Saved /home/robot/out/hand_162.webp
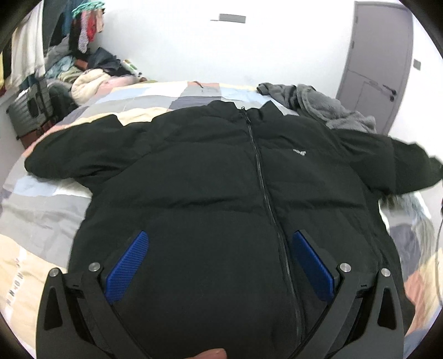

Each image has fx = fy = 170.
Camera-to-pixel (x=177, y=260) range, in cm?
About 16.3 cm.
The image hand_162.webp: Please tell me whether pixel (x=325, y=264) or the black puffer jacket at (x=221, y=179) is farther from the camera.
The black puffer jacket at (x=221, y=179).
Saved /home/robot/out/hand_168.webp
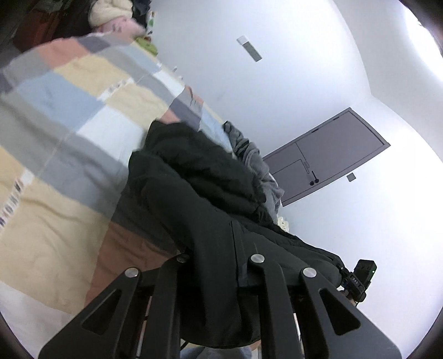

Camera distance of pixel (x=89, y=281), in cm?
About 18.9 cm.
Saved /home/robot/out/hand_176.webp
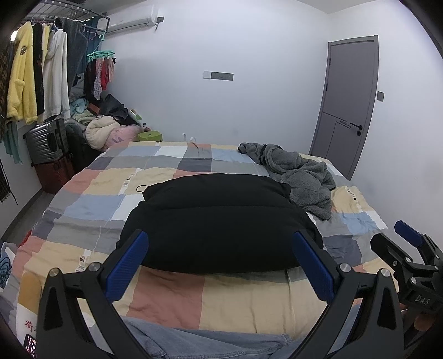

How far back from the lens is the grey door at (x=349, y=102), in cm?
About 127.8 cm.
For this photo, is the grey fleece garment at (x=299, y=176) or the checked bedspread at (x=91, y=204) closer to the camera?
The checked bedspread.
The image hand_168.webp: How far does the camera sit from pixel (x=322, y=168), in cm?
About 170.8 cm.
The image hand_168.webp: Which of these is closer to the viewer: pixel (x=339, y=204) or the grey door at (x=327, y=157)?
Pixel (x=339, y=204).
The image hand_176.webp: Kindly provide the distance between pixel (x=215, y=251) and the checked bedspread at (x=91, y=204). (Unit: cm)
About 56.9 cm.
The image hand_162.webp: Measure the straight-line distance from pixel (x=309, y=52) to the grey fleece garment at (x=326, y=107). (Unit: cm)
About 138.1 cm.
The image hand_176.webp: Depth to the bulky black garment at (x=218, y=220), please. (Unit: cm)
About 37.0 cm.
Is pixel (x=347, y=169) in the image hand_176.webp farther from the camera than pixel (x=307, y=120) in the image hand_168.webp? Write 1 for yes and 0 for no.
0
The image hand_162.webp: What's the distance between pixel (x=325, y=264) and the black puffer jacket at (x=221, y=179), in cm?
About 20.8 cm.
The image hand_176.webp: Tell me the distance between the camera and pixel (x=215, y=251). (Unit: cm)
About 34.0 cm.
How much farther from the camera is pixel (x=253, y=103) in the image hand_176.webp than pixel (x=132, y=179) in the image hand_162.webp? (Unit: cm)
161.1 cm.
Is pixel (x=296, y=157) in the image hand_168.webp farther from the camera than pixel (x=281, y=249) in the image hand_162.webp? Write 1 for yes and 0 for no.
1
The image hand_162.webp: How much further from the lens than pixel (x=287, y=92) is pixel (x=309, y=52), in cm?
About 57.1 cm.
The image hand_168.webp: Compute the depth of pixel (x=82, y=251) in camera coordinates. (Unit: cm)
About 20.6 cm.
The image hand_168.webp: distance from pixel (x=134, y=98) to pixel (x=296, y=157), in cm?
About 205.2 cm.
